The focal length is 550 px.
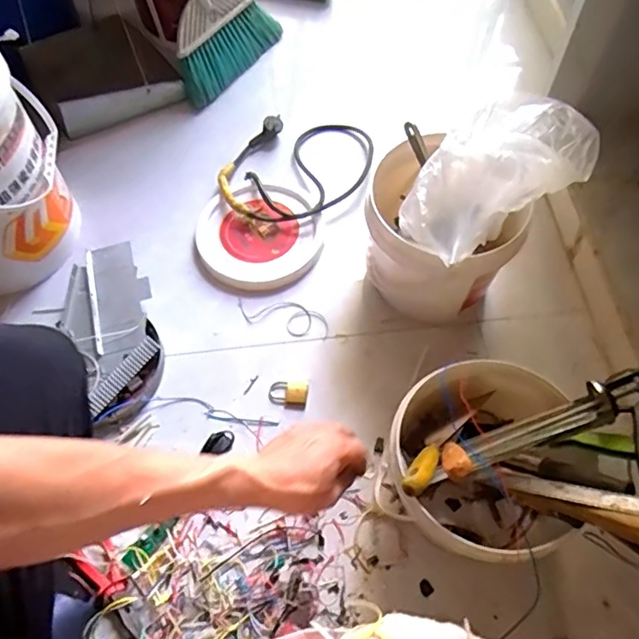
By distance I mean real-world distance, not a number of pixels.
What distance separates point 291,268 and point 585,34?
593mm

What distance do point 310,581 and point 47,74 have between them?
3.657 ft

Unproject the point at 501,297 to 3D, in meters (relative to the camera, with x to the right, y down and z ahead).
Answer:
(0.303, -0.036, 0.917)

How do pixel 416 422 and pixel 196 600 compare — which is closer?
pixel 196 600

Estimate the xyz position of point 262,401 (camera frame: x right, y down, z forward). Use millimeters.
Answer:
(-87, 125, 843)

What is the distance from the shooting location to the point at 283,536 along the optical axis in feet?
2.448

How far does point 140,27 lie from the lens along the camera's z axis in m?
1.274

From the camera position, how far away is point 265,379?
2.826ft

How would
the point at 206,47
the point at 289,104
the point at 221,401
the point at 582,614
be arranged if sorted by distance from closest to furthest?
the point at 582,614
the point at 221,401
the point at 206,47
the point at 289,104

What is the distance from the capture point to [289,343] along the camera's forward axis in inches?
35.20

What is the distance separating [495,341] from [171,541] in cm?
56.3

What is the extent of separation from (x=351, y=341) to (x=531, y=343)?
28.7 cm

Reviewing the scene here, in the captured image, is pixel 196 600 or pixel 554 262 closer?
pixel 196 600

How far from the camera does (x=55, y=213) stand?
0.922 meters

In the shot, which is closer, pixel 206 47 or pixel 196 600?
pixel 196 600

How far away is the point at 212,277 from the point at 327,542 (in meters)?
0.467

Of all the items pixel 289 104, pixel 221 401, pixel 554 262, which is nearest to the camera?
pixel 221 401

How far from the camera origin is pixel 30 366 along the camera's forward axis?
1.591ft

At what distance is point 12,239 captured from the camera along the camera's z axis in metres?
0.848

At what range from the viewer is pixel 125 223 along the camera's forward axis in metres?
1.086

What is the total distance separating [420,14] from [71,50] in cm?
96.3

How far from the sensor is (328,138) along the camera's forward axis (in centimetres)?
110.5

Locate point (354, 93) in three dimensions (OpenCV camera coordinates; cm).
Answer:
(11.0, -71.6, 175.0)
